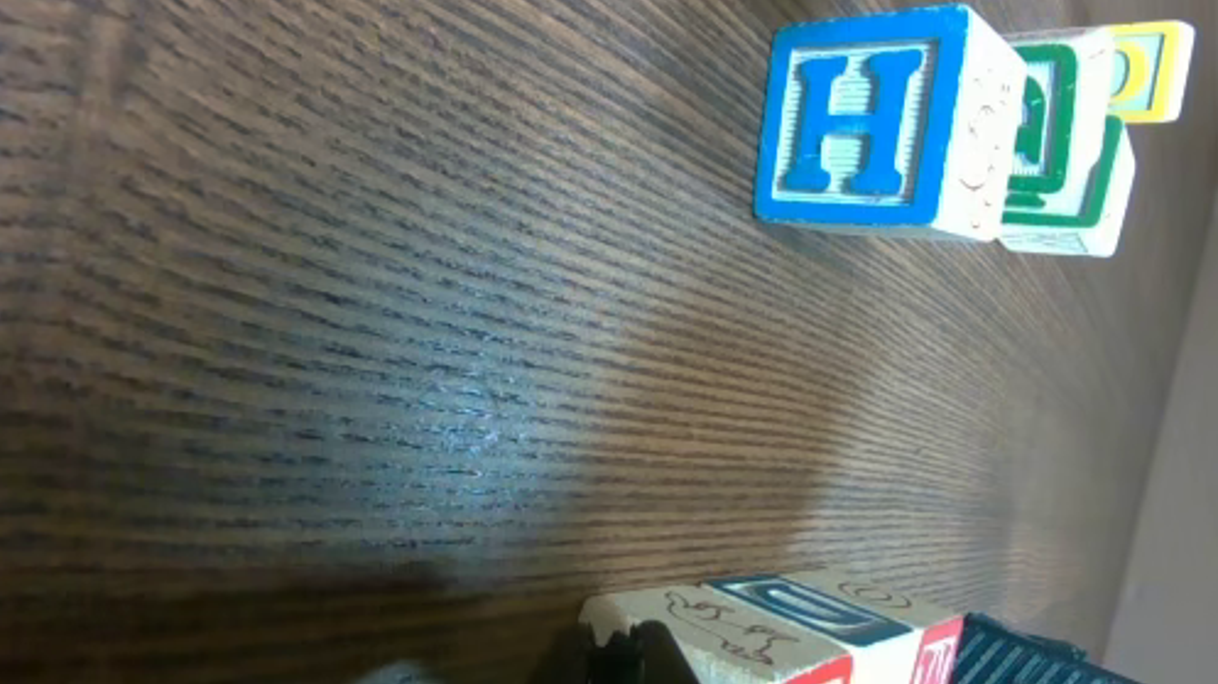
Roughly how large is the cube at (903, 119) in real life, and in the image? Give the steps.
Physical span: about 4.0 cm
Edge pixels: (765, 102), (1015, 133)
Span in pixels = sqrt((1015 - 765)^2 + (133 - 102)^2) = 252 px
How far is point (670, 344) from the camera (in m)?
0.118
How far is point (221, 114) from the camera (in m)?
0.065
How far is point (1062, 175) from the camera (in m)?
0.163
